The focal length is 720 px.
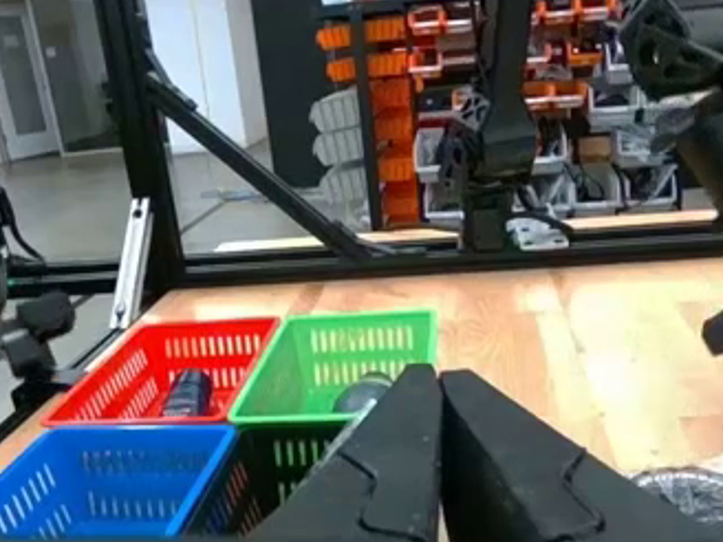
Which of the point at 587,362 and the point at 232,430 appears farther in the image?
the point at 587,362

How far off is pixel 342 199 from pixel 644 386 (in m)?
2.63

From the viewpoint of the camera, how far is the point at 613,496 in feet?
0.21

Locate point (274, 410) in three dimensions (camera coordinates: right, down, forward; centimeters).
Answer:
(-5.5, 8.8, 44.9)

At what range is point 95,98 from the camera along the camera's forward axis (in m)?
4.46

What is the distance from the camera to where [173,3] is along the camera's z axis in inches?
171.88

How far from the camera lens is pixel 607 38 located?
2.10 m

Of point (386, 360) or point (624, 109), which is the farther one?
point (624, 109)

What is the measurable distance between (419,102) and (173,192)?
1977 millimetres

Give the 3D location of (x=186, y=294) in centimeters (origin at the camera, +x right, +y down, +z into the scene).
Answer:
(-19.3, 2.5, 78.7)

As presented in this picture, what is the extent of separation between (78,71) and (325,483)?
4.86 m

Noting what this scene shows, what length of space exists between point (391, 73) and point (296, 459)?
2413 mm

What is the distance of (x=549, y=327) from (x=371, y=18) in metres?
2.19

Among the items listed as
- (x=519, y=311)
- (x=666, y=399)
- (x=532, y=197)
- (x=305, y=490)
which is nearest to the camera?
(x=305, y=490)

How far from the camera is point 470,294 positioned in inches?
27.41

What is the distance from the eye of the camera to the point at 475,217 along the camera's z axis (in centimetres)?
75.2

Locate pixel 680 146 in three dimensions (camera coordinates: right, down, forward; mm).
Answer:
(195, -76, 432)

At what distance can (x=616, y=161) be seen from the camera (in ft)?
7.32

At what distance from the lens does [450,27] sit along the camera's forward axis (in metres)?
2.46

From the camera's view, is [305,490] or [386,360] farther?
[386,360]

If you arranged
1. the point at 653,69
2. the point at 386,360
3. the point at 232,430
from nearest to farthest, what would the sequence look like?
the point at 232,430 < the point at 653,69 < the point at 386,360

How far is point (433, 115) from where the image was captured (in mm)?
2638

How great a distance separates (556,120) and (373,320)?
190.5 centimetres
